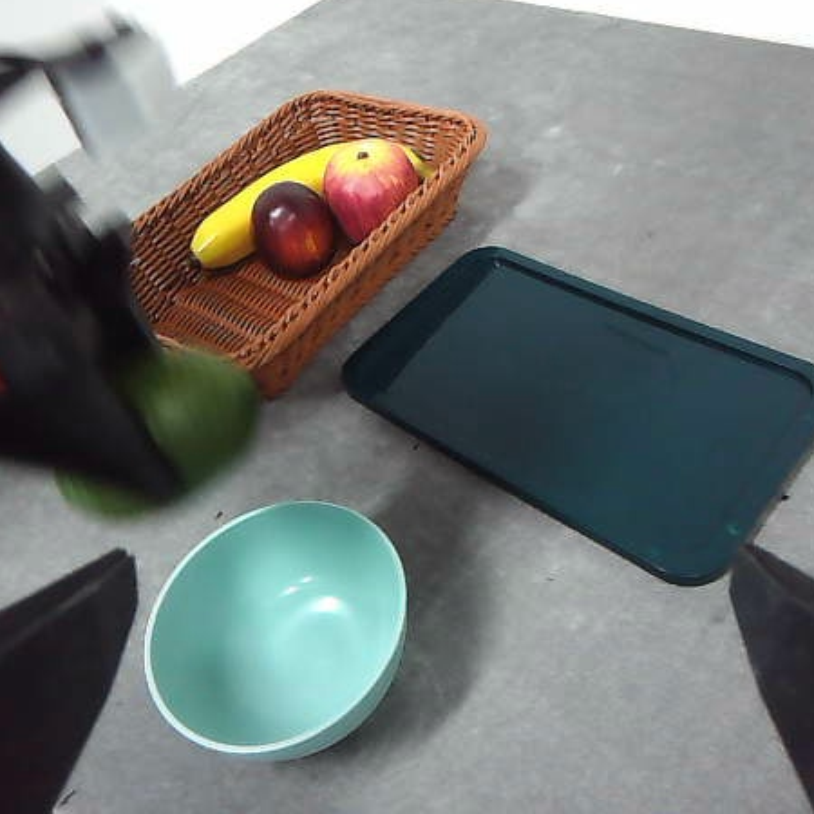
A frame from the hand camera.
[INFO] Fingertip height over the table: 26.8 cm
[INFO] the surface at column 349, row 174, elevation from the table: 7.2 cm
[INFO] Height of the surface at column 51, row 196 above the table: 24.9 cm
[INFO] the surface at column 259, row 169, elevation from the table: 4.2 cm
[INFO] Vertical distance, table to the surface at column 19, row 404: 21.3 cm
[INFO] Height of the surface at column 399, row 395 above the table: 0.0 cm
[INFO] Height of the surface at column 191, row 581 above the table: 5.5 cm
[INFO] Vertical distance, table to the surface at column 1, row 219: 25.7 cm
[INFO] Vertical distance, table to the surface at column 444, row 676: 0.0 cm
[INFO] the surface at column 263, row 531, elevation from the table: 5.3 cm
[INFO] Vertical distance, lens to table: 37.7 cm
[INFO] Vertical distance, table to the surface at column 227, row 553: 5.2 cm
